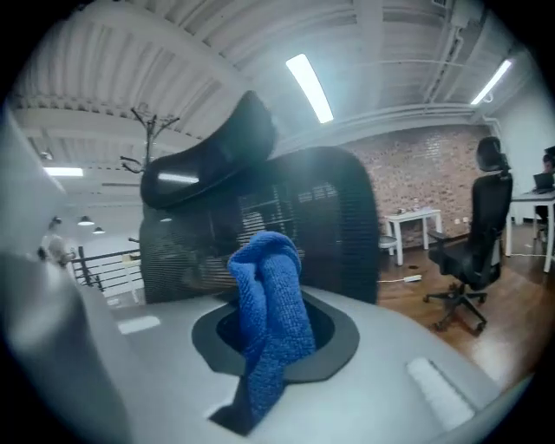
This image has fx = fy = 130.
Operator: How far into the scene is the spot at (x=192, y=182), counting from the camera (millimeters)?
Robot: 224 millimeters
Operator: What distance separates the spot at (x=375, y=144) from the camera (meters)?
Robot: 2.00 meters
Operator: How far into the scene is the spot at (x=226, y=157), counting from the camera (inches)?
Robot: 7 inches
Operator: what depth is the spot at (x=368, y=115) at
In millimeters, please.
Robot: 1651 millimeters
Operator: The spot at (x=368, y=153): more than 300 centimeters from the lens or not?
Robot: no
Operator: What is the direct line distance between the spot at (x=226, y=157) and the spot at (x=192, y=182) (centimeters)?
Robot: 10 centimeters
